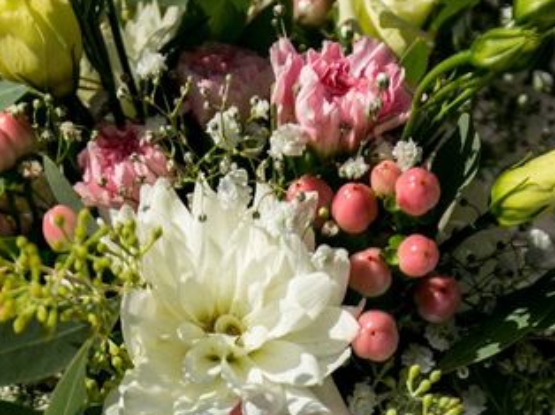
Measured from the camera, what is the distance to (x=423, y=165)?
0.54 m

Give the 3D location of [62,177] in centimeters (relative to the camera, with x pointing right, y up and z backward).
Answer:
(-9, 1, -49)

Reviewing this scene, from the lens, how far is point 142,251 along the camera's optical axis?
0.43 m

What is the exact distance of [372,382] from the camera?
505 mm

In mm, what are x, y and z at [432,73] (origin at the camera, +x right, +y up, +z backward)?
(64, 55, -491)

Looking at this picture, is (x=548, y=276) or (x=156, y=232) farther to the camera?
(x=548, y=276)

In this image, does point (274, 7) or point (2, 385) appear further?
point (274, 7)

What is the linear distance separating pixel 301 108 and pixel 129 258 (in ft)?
0.31

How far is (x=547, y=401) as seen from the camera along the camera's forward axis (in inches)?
20.2

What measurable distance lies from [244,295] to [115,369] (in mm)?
64

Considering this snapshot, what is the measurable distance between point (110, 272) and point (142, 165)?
1.9 inches

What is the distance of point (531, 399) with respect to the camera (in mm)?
511

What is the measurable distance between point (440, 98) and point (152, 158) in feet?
0.42

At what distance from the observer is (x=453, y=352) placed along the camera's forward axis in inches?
19.3

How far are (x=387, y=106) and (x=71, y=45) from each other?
13 cm

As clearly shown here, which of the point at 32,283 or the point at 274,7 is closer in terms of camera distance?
the point at 32,283

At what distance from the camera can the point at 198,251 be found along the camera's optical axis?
447 millimetres

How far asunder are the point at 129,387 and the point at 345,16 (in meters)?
0.22

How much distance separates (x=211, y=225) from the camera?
17.7 inches

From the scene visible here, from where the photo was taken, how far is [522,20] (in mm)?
489

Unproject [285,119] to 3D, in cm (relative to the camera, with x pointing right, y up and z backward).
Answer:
(0, 4, -49)
